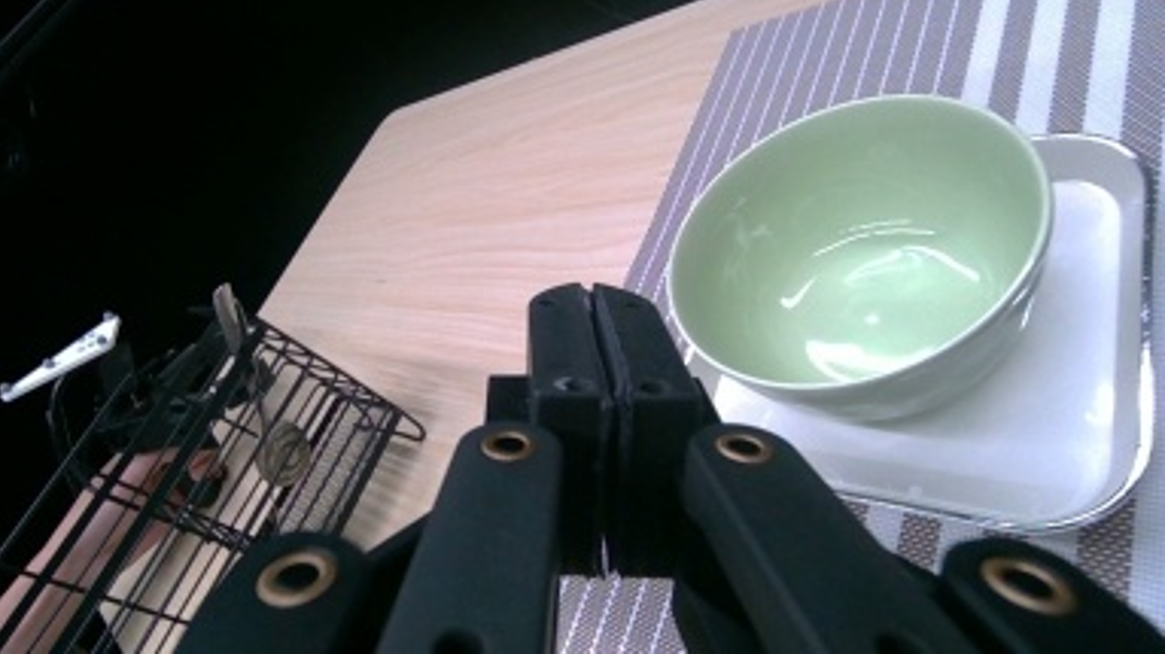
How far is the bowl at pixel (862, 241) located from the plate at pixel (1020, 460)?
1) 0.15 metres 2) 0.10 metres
2
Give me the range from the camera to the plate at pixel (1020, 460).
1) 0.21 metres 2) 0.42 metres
1
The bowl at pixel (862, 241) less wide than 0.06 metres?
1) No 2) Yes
1
